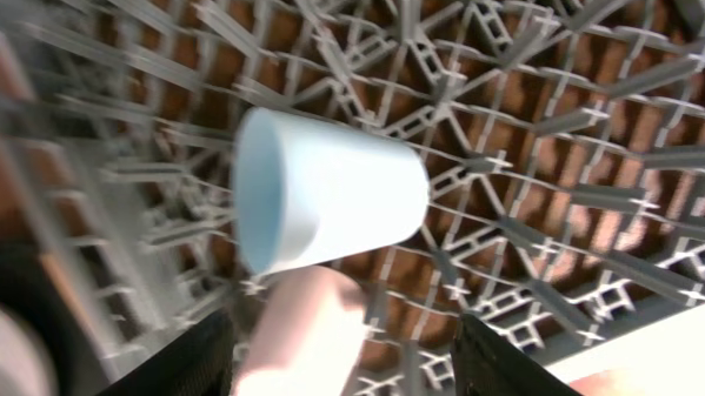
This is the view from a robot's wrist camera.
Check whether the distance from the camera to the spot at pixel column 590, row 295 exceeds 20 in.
no

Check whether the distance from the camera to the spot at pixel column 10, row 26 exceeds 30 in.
no

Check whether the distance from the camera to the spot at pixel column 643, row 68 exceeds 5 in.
yes

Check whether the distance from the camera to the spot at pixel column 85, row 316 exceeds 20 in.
no

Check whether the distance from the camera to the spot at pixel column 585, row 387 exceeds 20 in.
no

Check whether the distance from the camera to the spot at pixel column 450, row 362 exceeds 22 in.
no

